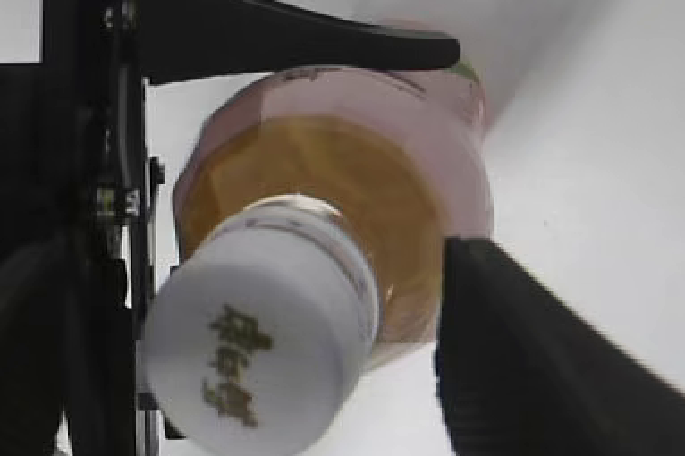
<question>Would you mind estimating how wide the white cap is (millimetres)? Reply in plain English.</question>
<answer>The white cap measures 33 mm across.</answer>
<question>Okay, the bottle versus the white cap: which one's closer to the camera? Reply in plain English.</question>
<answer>Of the bottle and the white cap, the shallower in depth is the white cap.</answer>
